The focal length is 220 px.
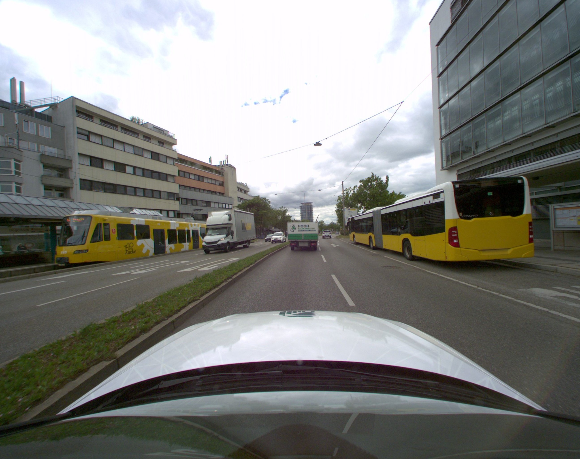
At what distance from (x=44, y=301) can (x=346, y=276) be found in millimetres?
8290

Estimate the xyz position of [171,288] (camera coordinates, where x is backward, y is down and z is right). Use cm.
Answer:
(-612, 166, -346)

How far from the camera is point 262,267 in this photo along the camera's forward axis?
29.1 feet

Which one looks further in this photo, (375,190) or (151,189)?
(151,189)

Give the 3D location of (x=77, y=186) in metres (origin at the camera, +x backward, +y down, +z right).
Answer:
(-32.24, -6.17, -32.15)

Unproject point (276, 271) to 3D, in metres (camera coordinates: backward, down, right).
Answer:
(-8.03, 1.59, -0.65)

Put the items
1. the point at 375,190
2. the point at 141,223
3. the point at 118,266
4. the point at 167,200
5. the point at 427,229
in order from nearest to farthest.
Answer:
the point at 427,229, the point at 118,266, the point at 141,223, the point at 375,190, the point at 167,200

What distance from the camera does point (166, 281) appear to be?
23.4 ft

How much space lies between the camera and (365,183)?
81.9 ft

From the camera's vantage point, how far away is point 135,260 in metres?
15.7

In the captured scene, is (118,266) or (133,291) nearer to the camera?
(133,291)

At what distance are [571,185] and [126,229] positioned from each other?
31.2 m

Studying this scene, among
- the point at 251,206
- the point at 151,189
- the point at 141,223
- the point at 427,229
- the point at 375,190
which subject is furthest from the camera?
the point at 251,206

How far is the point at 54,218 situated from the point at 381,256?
20.9 metres

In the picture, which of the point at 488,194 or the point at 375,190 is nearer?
the point at 488,194

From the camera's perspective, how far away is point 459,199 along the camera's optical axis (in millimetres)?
7086

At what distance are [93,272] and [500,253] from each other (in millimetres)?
17101

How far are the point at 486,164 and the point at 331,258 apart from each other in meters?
16.8

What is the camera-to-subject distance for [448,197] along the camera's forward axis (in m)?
7.22

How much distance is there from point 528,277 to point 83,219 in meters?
21.4

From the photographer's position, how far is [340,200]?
44.7 meters

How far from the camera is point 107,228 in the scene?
14.7m

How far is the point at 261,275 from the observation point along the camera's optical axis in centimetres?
738
